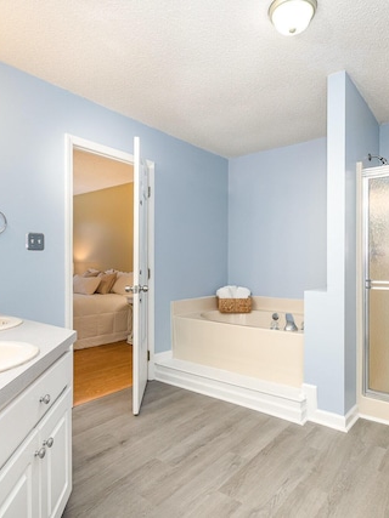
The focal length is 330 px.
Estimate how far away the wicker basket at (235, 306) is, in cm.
371.3
